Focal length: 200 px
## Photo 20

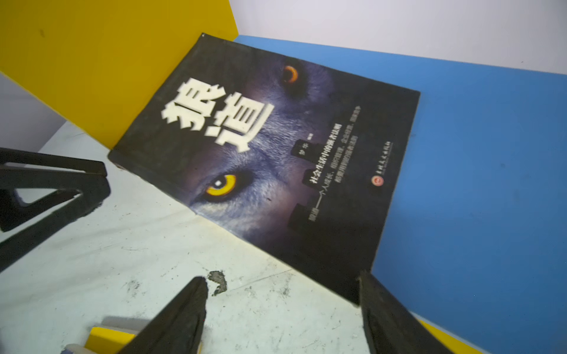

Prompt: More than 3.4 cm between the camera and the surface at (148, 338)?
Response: yes

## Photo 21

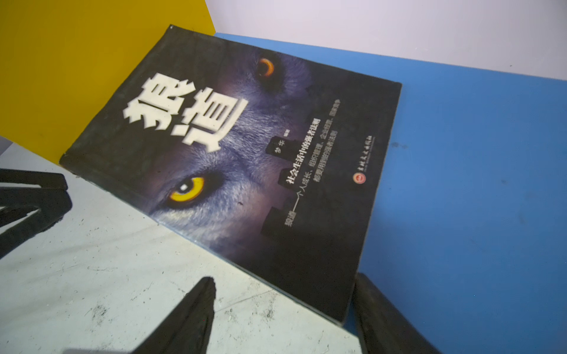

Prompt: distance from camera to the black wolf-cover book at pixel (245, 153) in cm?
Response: 12.9 cm

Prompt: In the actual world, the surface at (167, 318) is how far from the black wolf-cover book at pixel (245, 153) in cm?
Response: 8.5 cm

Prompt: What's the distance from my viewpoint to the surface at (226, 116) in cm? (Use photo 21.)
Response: 14.5 cm

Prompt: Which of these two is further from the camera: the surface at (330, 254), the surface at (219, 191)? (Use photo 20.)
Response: the surface at (219, 191)

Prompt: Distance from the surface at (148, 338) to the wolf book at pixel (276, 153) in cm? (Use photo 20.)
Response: 11.1 cm

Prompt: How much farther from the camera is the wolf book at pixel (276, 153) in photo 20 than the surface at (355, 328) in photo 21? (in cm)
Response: 5.8 cm

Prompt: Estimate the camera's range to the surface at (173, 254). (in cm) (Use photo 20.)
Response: 28.6 cm

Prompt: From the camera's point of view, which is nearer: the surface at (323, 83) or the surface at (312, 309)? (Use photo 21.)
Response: the surface at (312, 309)

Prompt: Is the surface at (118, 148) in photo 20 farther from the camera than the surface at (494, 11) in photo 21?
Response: no

